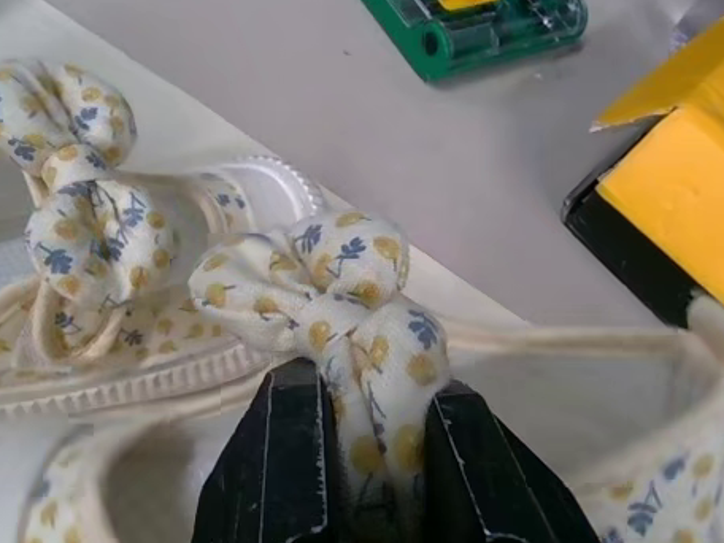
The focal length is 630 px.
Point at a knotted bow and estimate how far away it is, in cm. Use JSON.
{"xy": [102, 245], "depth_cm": 15.3}
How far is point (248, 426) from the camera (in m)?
0.076
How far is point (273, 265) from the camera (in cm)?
10.2
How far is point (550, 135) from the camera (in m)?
0.309
